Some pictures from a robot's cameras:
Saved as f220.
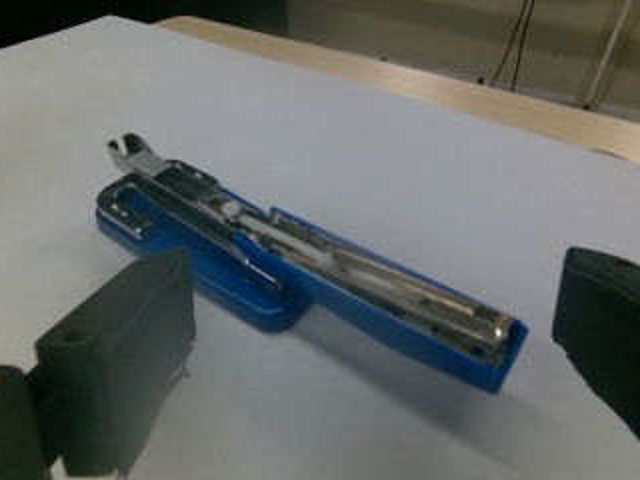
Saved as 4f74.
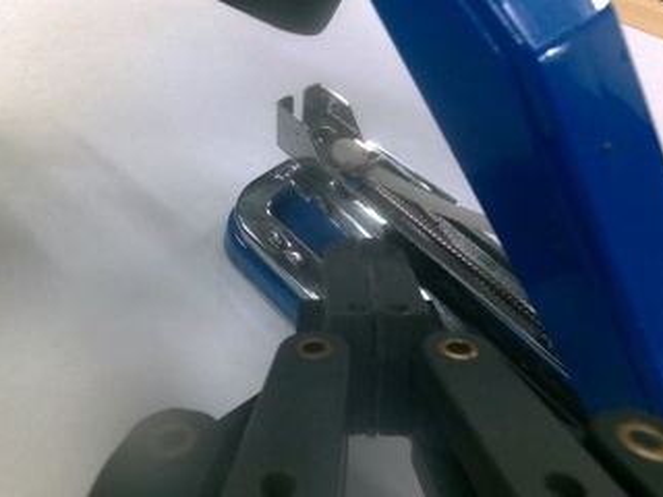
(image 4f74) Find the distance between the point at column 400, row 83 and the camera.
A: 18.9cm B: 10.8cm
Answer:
A
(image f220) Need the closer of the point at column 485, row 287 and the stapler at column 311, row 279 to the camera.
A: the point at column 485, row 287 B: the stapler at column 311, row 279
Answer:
B
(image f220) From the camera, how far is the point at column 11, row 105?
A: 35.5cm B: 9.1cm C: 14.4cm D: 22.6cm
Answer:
A
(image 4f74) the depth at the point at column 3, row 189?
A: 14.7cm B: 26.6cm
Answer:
A
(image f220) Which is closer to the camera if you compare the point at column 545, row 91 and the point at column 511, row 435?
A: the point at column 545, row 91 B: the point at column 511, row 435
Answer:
B
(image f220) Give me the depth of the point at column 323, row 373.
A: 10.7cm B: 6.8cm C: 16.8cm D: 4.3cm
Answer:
C
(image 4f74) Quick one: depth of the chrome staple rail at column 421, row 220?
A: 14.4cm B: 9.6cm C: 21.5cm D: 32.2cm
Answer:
B
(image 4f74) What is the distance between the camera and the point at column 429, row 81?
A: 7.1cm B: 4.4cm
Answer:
A
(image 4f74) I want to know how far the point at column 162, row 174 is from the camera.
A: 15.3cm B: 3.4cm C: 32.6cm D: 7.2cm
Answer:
A
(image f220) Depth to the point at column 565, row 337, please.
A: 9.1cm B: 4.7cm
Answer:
A
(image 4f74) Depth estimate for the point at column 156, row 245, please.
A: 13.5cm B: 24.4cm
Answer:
A
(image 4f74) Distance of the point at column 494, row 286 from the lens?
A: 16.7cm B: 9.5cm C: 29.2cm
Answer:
B
